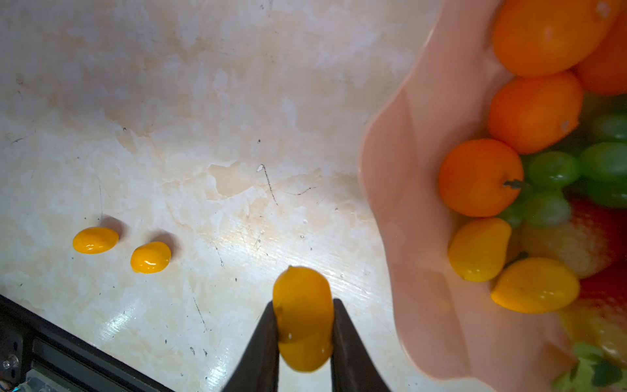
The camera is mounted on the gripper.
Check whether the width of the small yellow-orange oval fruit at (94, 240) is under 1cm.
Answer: no
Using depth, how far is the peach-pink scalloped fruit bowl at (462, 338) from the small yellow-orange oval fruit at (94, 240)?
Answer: 30.1cm
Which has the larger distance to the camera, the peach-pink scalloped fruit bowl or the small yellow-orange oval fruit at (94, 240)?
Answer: the small yellow-orange oval fruit
